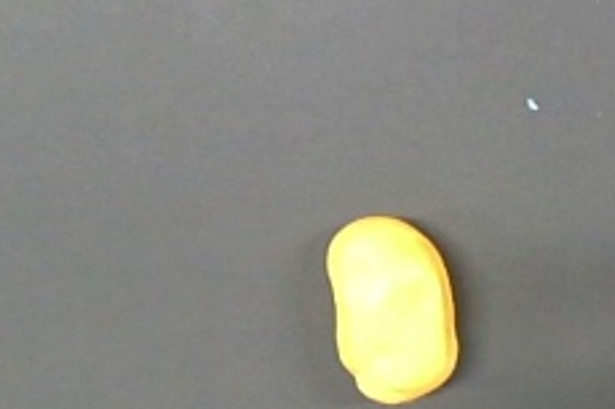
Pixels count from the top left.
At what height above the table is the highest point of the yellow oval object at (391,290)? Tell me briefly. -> It reaches 1.6 inches.
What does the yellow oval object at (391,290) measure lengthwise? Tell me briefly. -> 3.6 inches end to end.
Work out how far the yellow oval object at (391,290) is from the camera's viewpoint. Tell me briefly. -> 19.4 inches, roughly.
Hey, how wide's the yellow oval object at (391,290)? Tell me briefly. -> It measures about 2.1 inches.
